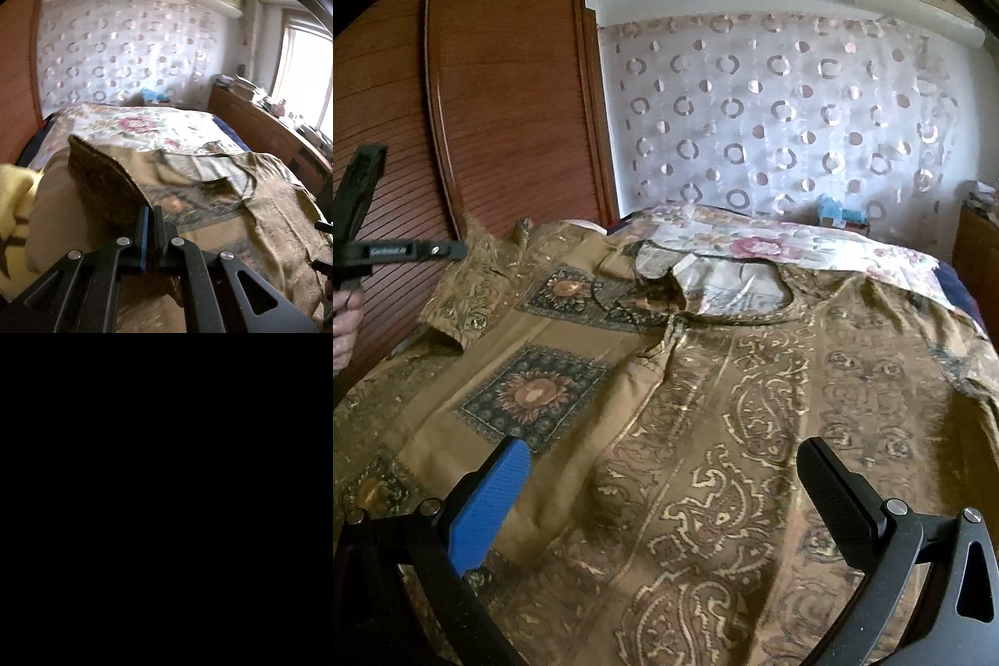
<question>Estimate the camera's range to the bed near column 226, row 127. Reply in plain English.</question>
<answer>I'd estimate 134.1 centimetres.</answer>
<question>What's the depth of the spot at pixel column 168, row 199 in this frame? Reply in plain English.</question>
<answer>The spot at pixel column 168, row 199 sits about 24.1 centimetres away.</answer>
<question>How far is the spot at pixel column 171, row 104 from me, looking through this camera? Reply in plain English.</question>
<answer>That's 206.5 centimetres.</answer>
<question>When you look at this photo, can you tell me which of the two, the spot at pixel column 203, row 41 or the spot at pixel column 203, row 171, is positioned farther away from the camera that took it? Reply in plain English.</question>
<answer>That's the spot at pixel column 203, row 41.</answer>
